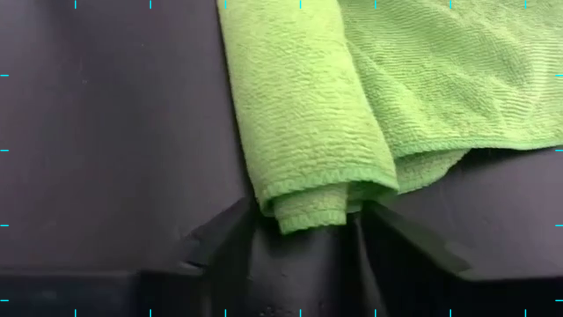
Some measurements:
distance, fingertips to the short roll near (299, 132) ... 3.0 centimeters
